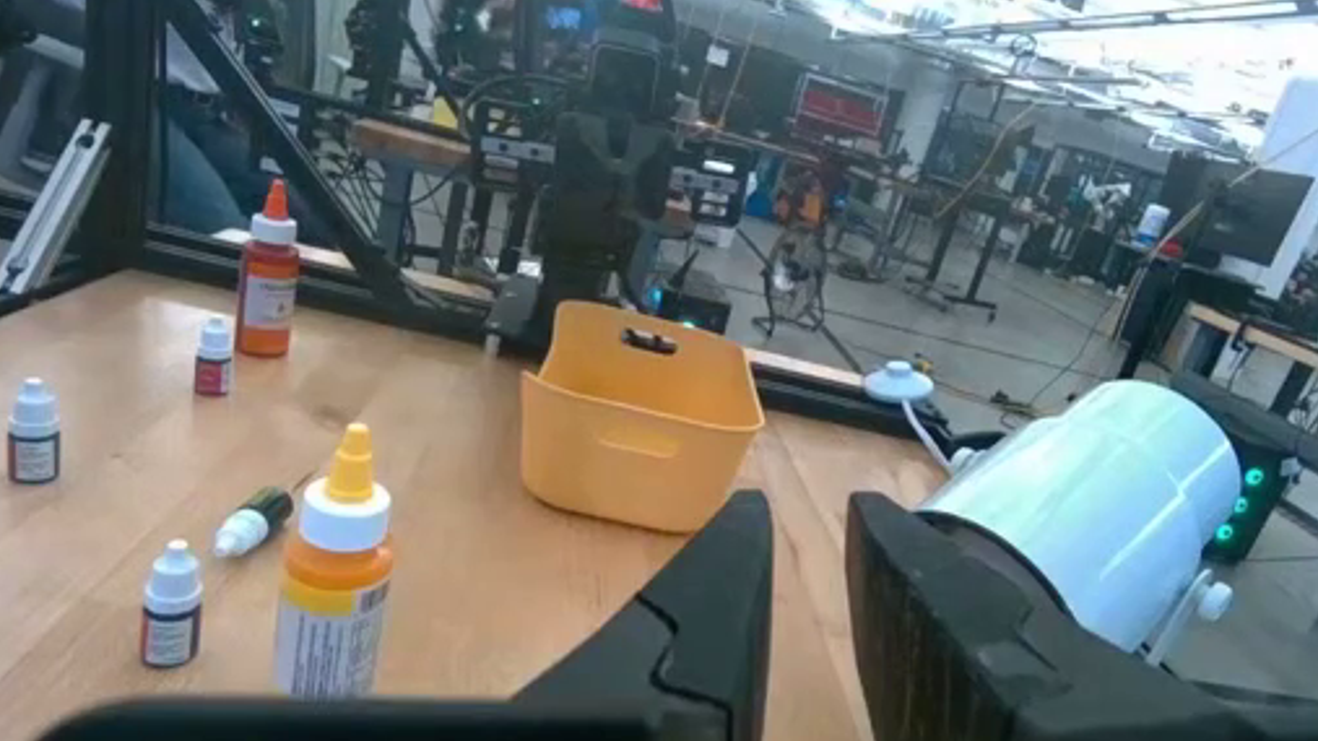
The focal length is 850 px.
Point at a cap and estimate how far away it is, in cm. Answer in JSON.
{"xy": [172, 591], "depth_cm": 29.2}
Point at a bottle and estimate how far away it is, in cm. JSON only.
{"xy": [328, 622], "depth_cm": 27.0}
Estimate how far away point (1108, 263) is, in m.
4.307
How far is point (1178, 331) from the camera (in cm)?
333.6
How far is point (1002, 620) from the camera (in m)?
0.073
